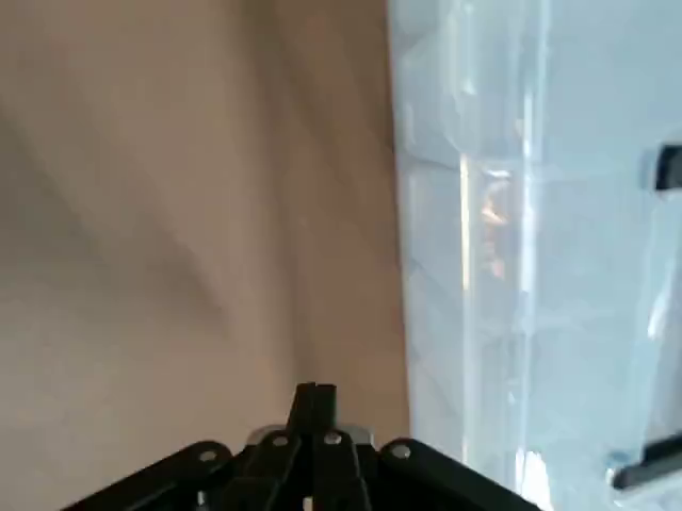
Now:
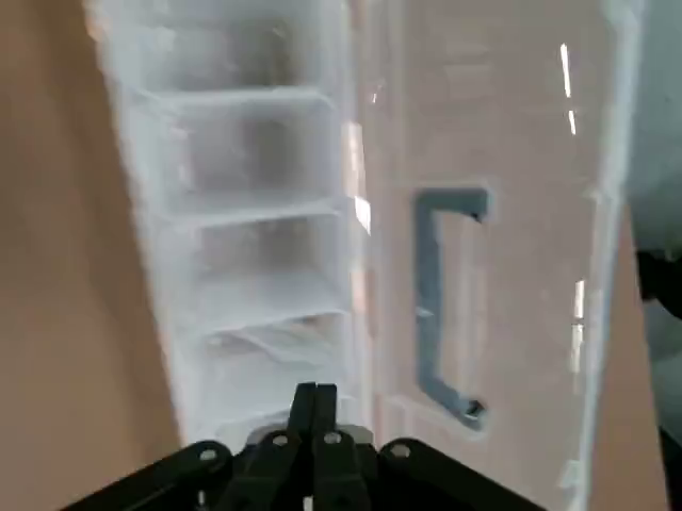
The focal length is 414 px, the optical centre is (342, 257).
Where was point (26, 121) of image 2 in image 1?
[220, 53]
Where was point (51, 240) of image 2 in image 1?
[239, 208]
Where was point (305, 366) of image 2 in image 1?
[597, 374]
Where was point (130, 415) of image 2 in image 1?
hidden
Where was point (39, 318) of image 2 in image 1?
[220, 306]
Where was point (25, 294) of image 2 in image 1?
[206, 276]
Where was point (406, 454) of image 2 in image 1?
on the gripper
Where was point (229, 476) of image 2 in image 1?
on the gripper
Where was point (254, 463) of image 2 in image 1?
on the gripper
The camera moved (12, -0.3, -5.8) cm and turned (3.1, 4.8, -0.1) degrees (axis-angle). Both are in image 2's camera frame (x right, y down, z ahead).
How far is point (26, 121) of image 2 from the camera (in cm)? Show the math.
In image 1: (220, 53)
Lens distortion: small
With the camera's turn undone = (220, 53) rotated by (-3.1, -4.8, 0.1) degrees = (185, 75)
Disparity in x = 185 - 26 = 159 px
Pixels from centre = 185 - 342 = -157 px
Depth = (focal length * move right - pixels from centre * move ahead) / disparity = (414 * 12 - (-157) * (-5.8)) / 159 = (4968 - 910.6) / 159 = 4057.4 / 159 = 25.5 cm
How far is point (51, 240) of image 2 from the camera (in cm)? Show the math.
In image 1: (239, 208)
Lens distortion: small
With the camera's turn undone = (239, 208) rotated by (-3.1, -4.8, 0.1) degrees = (202, 229)
Disparity in x = 202 - 51 = 151 px
Pixels from centre = 202 - 342 = -140 px
Depth = (focal length * move right - pixels from centre * move ahead) / disparity = (414 * 12 - (-140) * (-5.8)) / 151 = (4968 - 812) / 151 = 4156 / 151 = 27.5 cm
